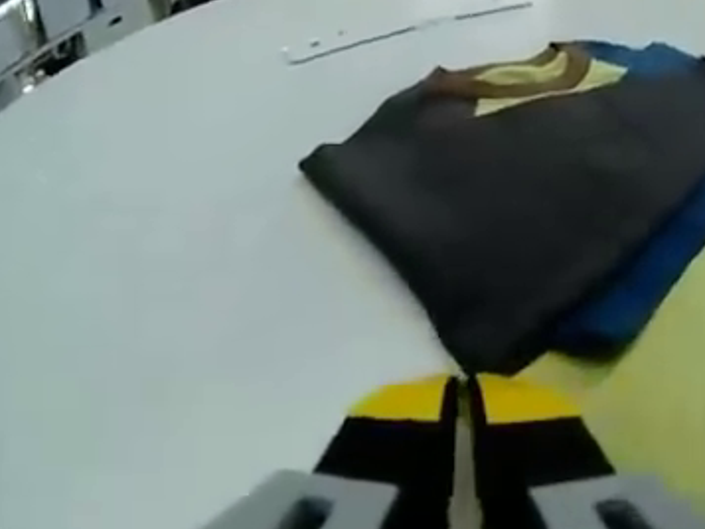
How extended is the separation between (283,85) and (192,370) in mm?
248

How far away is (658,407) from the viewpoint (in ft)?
0.334

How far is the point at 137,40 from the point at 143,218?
25.62 inches

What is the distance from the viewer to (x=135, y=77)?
0.458 m

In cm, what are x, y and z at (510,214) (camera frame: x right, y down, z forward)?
(6.6, -2.1, 16.5)

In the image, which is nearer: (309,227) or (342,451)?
(342,451)

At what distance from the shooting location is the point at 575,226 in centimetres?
15.1

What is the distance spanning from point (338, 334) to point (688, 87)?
0.293 m

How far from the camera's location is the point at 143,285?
0.645 ft

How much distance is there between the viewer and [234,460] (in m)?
0.130

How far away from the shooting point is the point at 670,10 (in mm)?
350

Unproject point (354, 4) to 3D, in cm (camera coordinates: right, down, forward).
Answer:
(-1.4, -33.9, 47.7)

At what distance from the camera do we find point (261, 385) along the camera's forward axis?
14.8 centimetres

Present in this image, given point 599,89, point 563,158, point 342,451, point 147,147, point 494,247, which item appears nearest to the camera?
point 342,451

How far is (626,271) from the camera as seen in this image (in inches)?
5.22

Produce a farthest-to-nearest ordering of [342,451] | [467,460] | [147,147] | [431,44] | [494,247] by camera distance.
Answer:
[431,44]
[147,147]
[494,247]
[467,460]
[342,451]

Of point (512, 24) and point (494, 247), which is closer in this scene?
point (494, 247)

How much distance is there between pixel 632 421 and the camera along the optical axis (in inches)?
4.02

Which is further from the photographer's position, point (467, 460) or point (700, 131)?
point (700, 131)

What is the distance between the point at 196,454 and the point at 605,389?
0.142 metres

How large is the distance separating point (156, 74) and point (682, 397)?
1.859 ft

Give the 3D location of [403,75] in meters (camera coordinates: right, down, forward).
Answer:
(0.035, -0.143, 0.293)

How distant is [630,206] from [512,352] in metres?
0.090
